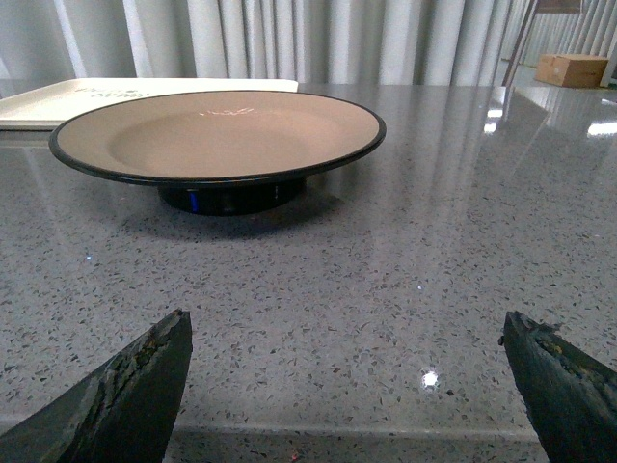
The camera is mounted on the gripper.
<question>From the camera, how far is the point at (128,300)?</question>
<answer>17.8 centimetres</answer>
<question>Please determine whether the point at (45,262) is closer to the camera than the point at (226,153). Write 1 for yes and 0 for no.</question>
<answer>1</answer>
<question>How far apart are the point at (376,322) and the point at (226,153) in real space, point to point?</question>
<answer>20.3 centimetres</answer>
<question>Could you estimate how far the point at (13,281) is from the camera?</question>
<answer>19.1 centimetres</answer>
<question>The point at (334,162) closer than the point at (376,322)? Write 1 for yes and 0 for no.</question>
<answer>0</answer>
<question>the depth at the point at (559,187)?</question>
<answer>29.9 centimetres</answer>
